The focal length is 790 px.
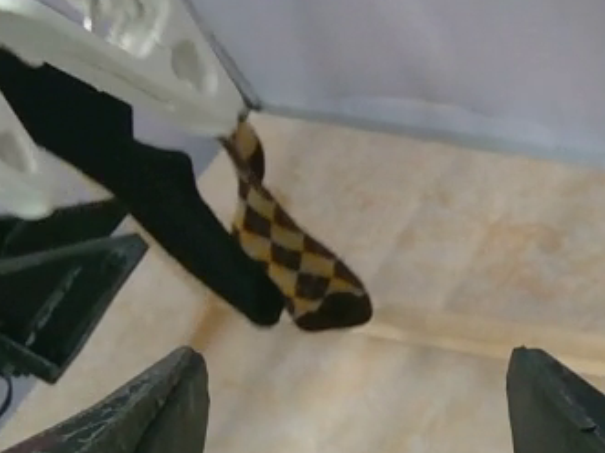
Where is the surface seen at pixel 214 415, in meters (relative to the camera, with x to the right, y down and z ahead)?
(-0.077, 0.170, 0.716)

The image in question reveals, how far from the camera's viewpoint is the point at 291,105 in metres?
0.99

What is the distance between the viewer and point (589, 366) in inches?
21.61

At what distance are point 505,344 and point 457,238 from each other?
13.7 centimetres

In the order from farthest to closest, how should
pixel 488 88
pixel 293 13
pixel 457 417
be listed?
pixel 293 13 > pixel 488 88 > pixel 457 417

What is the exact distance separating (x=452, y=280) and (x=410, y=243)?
0.07 m

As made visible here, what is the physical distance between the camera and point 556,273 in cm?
62.5

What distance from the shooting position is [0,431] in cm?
85.8

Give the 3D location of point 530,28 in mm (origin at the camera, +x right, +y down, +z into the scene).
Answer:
(189, -164, 641)

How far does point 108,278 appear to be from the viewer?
0.43 meters

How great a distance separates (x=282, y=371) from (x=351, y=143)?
0.28 meters

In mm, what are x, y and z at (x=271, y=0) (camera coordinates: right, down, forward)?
(-30, -237, 845)

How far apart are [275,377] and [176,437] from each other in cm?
59.2

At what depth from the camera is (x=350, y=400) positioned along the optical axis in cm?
65.0

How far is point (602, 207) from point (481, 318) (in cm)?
14.3

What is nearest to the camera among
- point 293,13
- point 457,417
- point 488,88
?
point 457,417

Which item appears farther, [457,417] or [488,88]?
[488,88]

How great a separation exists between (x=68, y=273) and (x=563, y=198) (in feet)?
1.41

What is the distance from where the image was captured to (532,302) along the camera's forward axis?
620 mm

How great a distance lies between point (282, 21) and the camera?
86.3 cm

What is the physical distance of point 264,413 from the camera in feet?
2.26
